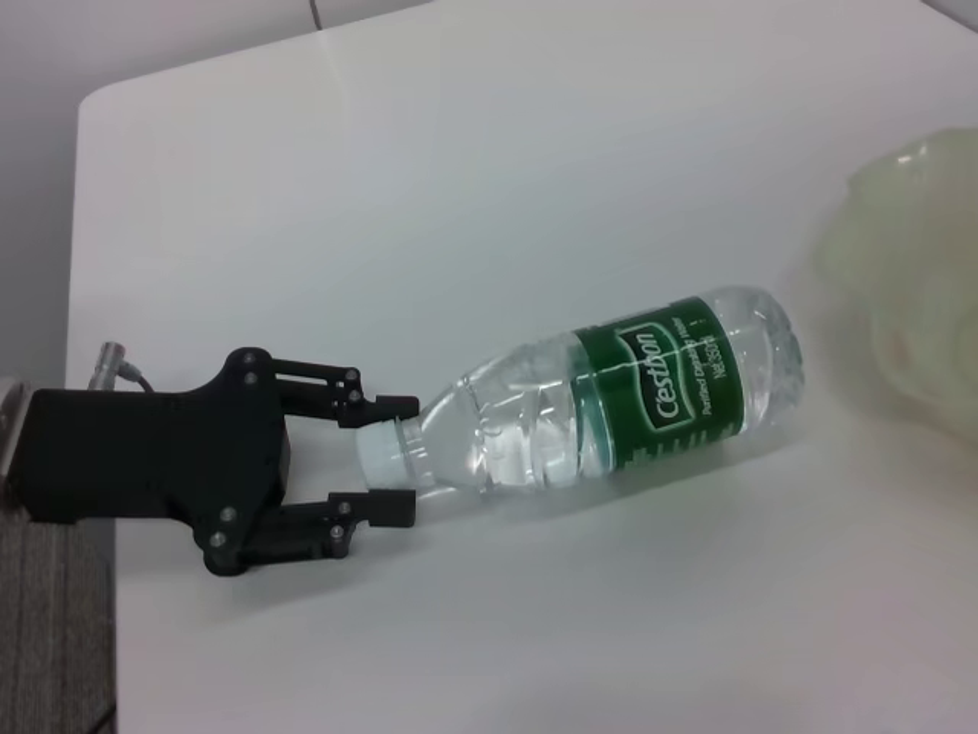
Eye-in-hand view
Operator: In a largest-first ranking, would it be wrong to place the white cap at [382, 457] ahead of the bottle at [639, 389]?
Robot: yes
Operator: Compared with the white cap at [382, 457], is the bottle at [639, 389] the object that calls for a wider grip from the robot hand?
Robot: yes
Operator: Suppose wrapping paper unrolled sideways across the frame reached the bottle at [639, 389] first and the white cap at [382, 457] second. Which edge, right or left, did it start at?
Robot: right
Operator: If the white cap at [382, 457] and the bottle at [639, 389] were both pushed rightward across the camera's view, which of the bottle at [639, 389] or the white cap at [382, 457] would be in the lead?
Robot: the bottle
